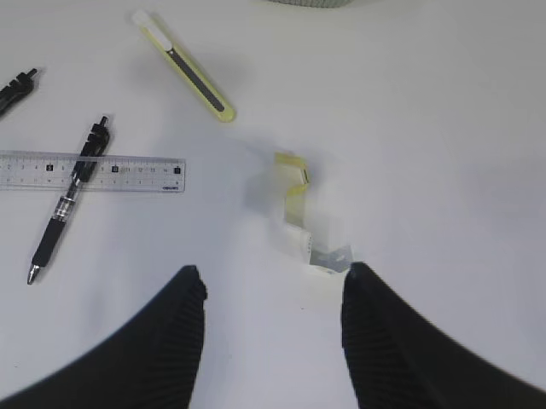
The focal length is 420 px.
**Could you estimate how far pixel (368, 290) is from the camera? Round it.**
10 cm.

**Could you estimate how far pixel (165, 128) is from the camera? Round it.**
37 cm.

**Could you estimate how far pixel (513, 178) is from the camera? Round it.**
37 cm.

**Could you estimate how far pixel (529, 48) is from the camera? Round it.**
39 cm.

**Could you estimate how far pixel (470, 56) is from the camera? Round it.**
39 cm.

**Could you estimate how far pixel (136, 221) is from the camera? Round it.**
35 cm.

